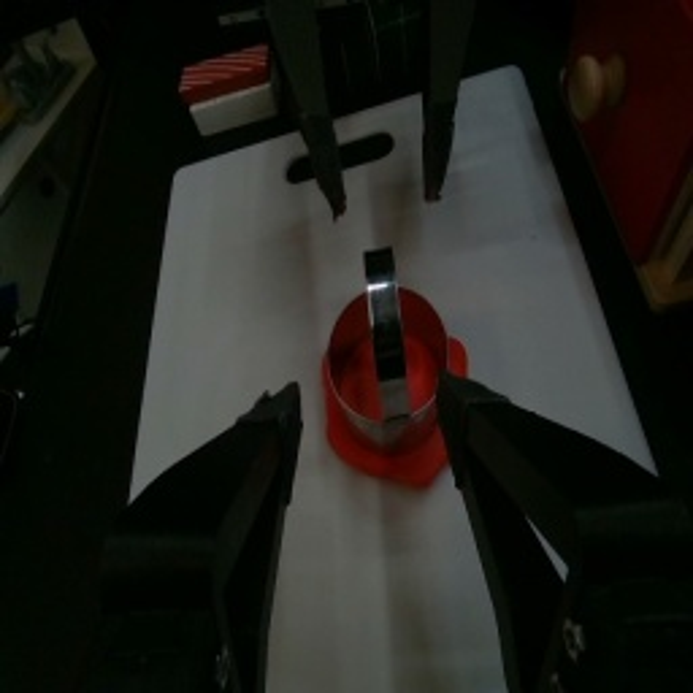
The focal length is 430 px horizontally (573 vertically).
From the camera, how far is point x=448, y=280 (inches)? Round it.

10 inches or so.

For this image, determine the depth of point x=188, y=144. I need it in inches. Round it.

It's about 14 inches away.

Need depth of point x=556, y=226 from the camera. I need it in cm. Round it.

25 centimetres from the camera.

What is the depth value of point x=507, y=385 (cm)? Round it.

Its depth is about 22 centimetres.

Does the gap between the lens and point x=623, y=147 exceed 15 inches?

nope

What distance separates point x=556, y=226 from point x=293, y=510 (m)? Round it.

My estimate is 0.20 metres.

